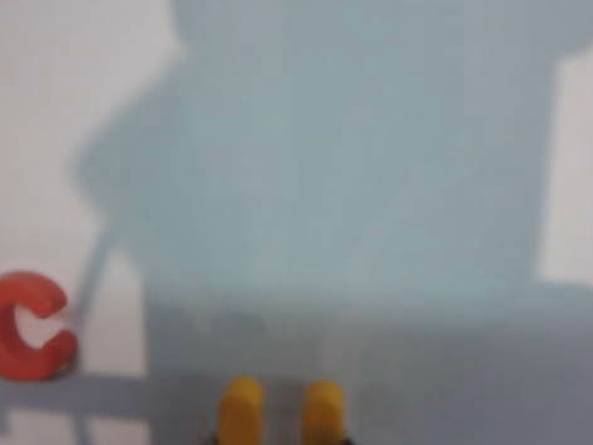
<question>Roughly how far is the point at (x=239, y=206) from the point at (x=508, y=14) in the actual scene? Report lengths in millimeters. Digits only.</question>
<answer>62</answer>
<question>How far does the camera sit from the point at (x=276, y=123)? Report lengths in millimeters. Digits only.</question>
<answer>112</answer>
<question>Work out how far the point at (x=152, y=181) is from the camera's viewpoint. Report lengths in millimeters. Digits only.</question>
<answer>120</answer>
